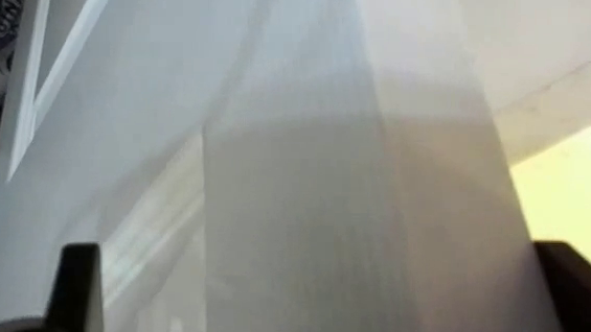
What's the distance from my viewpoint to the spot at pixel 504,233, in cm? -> Roughly 15.8 centimeters.
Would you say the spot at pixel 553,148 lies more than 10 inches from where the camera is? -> yes
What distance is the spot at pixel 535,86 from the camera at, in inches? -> It's 22.2 inches away.
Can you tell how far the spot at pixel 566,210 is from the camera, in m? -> It's roughly 0.567 meters from the lens.
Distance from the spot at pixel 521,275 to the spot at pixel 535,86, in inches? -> Straight line: 17.1 inches.
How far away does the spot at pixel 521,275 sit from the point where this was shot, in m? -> Roughly 0.154 meters from the viewpoint.
